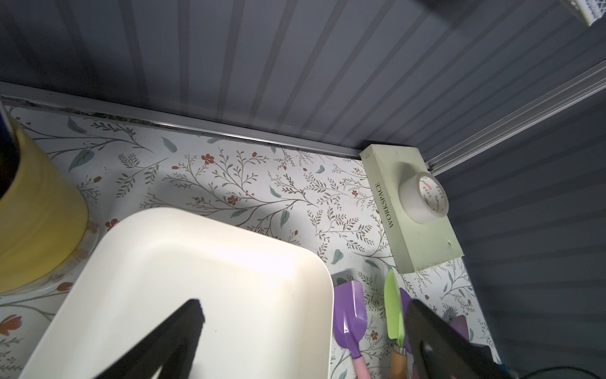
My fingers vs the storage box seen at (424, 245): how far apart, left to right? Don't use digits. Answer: twenty-five centimetres right
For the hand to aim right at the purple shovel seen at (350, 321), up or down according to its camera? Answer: down
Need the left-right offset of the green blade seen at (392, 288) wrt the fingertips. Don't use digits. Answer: sixteen centimetres right
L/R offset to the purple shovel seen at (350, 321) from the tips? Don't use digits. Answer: eight centimetres right
